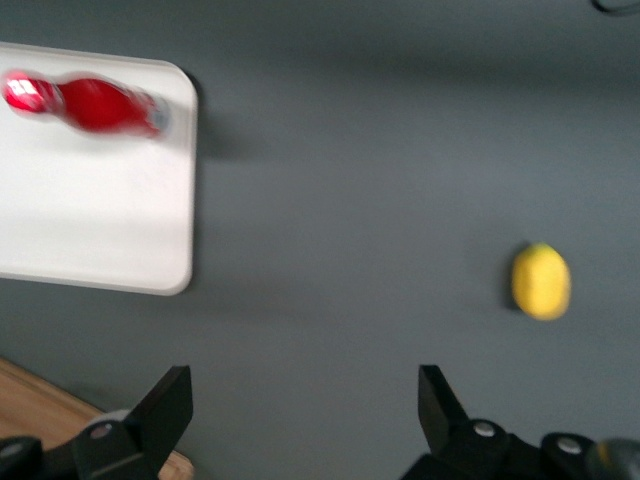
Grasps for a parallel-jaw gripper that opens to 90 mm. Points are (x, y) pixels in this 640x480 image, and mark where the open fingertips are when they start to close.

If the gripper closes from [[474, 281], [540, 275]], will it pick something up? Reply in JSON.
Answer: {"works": false, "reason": "finger_hits_object"}

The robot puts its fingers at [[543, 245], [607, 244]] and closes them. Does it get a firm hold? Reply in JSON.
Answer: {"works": false, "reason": "finger_hits_object"}

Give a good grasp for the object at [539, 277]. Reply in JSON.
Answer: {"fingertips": [[499, 276], [569, 277]]}

